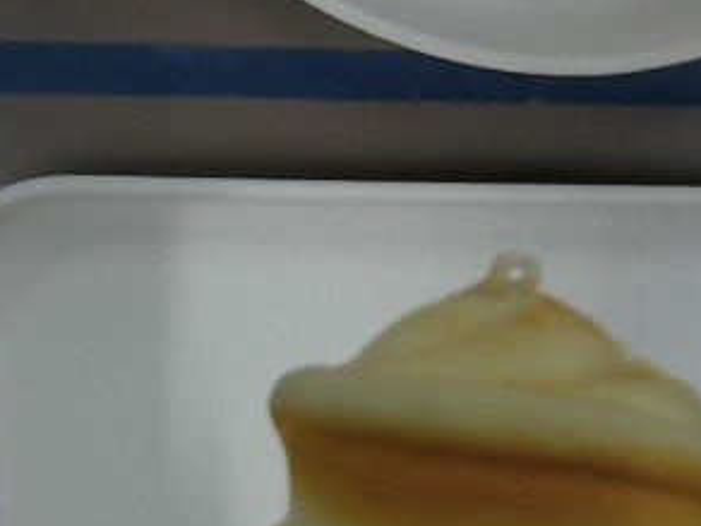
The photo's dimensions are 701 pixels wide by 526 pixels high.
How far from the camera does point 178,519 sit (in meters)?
0.24

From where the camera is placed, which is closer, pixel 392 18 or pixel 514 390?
pixel 514 390

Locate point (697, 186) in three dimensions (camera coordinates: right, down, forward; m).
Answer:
(0.074, -0.016, 0.237)

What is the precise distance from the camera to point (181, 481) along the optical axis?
0.24m

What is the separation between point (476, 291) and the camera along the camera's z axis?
148mm

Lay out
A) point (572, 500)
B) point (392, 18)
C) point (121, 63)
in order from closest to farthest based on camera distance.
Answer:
point (572, 500) → point (392, 18) → point (121, 63)

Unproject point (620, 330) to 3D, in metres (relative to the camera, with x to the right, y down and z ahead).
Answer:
(0.059, 0.015, 0.239)

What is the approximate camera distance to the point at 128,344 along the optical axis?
233mm

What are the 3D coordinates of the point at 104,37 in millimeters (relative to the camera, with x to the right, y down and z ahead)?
(-48, -44, 225)

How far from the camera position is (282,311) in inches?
9.22

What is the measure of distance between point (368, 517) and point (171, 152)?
0.12 meters

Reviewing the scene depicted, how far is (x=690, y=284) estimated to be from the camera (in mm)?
239

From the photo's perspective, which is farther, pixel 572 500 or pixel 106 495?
pixel 106 495

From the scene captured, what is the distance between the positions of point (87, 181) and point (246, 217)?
0.104 feet

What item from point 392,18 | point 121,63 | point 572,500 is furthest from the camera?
point 121,63

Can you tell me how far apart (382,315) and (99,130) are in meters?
0.07

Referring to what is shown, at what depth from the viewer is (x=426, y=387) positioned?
0.13 metres

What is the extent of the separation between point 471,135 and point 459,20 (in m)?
0.03

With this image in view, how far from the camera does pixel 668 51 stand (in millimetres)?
203

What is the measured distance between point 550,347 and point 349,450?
0.03 meters

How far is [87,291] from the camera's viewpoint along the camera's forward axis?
0.757 feet

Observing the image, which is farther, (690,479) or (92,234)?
(92,234)

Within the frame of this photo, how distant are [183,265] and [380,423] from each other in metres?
0.11
